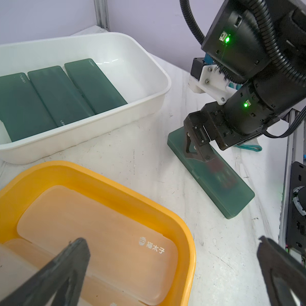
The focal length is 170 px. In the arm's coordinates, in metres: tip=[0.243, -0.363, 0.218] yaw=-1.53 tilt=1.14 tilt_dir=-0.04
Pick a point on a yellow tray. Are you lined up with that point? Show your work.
Yellow tray: at (89, 179)
Where the gripper would land, going straight down: (153, 274)
Error right in the picture ≈ -0.102 m
Error up in the picture ≈ 0.101 m
Picture right, in the arm's axes = (cos(yaw), sin(yaw)) = (cos(-1.53), sin(-1.53)) = (0.041, -0.999)
Picture up, in the arm's axes = (-sin(yaw), cos(yaw)) = (0.999, 0.041)
Move = error right × picture right + error up × picture up = -0.102 × (0.041, -0.999) + 0.101 × (0.999, 0.041) = (0.097, 0.106) m
New position = tip + move = (0.243, -0.363) + (0.097, 0.106) = (0.340, -0.257) m
Distance to move = √(0.097² + 0.106²) = 0.144 m
Lined up (within 0.02 m)? 0.144 ≥ 0.02, so no
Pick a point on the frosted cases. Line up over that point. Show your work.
Frosted cases: at (94, 225)
Where the gripper would land, going straight down: (153, 274)
Error right in the picture ≈ -0.089 m
Error up in the picture ≈ 0.054 m
Picture right, in the arm's axes = (cos(yaw), sin(yaw)) = (cos(-1.53), sin(-1.53)) = (0.041, -0.999)
Picture up, in the arm's axes = (-sin(yaw), cos(yaw)) = (0.999, 0.041)
Move = error right × picture right + error up × picture up = -0.089 × (0.041, -0.999) + 0.054 × (0.999, 0.041) = (0.050, 0.091) m
New position = tip + move = (0.243, -0.363) + (0.050, 0.091) = (0.293, -0.272) m
Distance to move = √(0.050² + 0.091²) = 0.104 m
Lined up before the move (within 0.02 m)? 0.104 ≥ 0.02, so no
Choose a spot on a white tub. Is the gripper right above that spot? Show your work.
White tub: at (83, 135)
Where the gripper would land, going straight down: (153, 274)
Error right in the picture ≈ -0.146 m
Error up in the picture ≈ 0.199 m
Picture right, in the arm's axes = (cos(yaw), sin(yaw)) = (cos(-1.53), sin(-1.53)) = (0.041, -0.999)
Picture up, in the arm's axes = (-sin(yaw), cos(yaw)) = (0.999, 0.041)
Move = error right × picture right + error up × picture up = -0.146 × (0.041, -0.999) + 0.199 × (0.999, 0.041) = (0.193, 0.154) m
New position = tip + move = (0.243, -0.363) + (0.193, 0.154) = (0.436, -0.209) m
Distance to move = √(0.193² + 0.154²) = 0.247 m
Lined up (within 0.02 m)? 0.247 ≥ 0.02, so no
